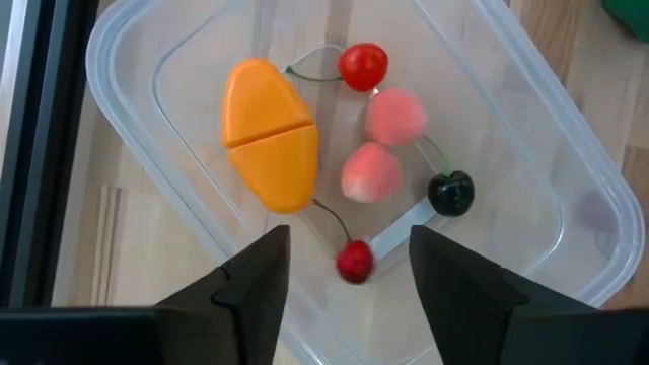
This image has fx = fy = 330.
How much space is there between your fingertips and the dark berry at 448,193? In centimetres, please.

Approximately 8.4cm.

